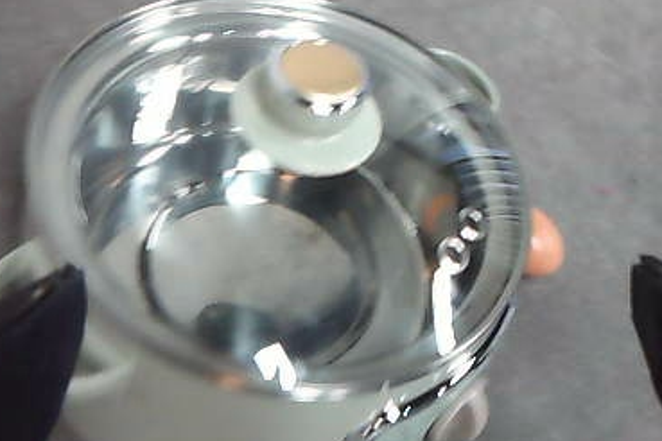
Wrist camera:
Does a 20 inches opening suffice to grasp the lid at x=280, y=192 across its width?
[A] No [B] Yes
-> [B]
